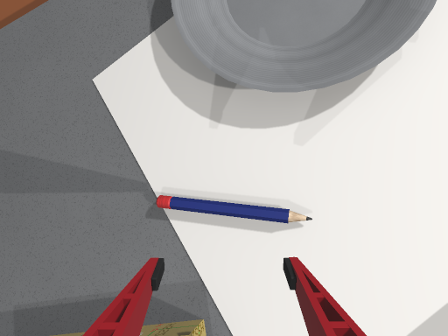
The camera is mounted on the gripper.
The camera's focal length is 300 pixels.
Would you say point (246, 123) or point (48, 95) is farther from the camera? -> Point (48, 95), I'd say.
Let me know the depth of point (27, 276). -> It's 251 mm away.
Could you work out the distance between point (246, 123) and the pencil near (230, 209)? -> The distance is about 64 mm.
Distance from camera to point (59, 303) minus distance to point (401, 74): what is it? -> About 39 mm further away.
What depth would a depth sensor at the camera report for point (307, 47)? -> 214 mm, roughly.
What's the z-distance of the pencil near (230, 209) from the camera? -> Roughly 207 mm from the viewpoint.
